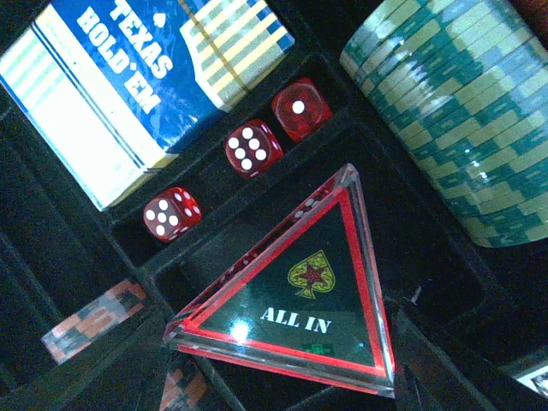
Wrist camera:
real distance pixel (56, 217) to pixel (243, 318)	112 mm
pixel (169, 69) camera depth	108 mm
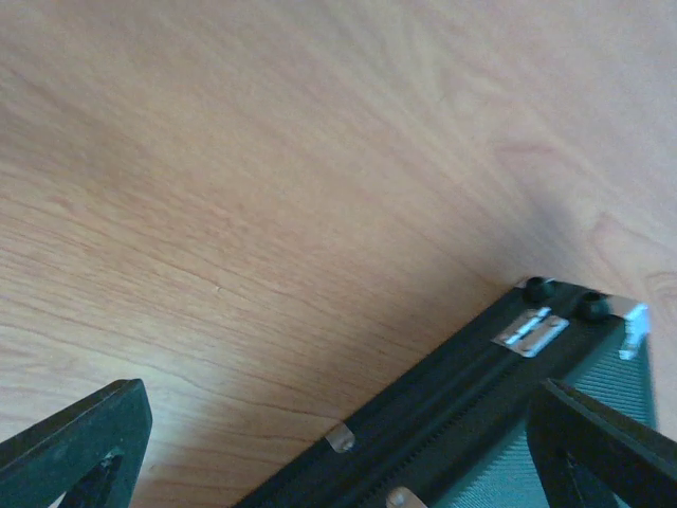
real distance pixel (122, 483) to pixel (652, 404)	250 mm
pixel (357, 416) camera depth	200 mm
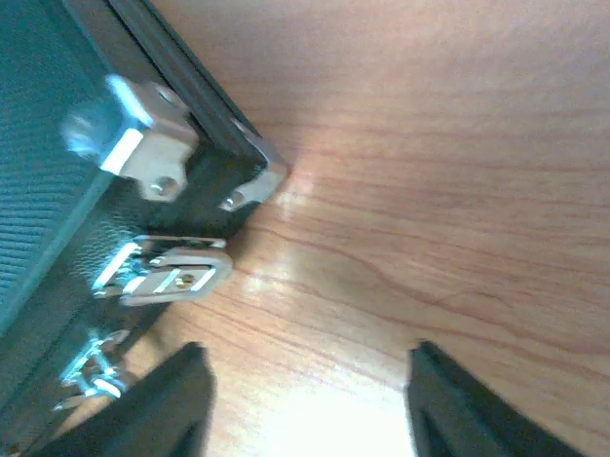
real distance pixel (161, 299) to pixel (208, 177)	46 mm
pixel (246, 99) camera depth	145 mm
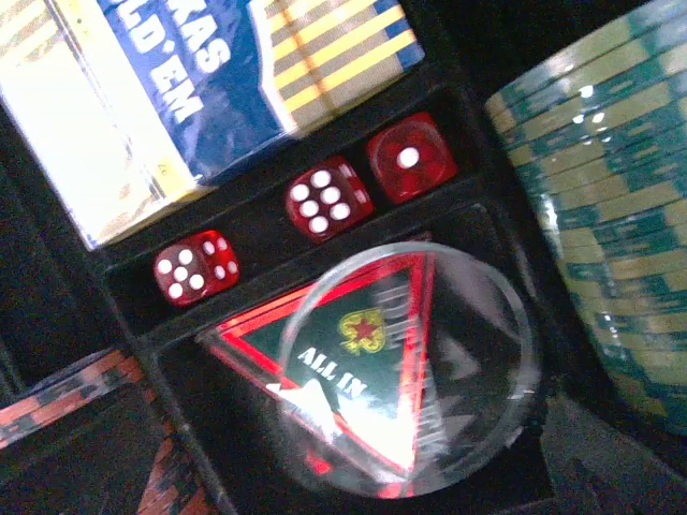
real distance pixel (310, 489) to pixel (170, 17)	130 mm
pixel (478, 246) camera depth	99 mm
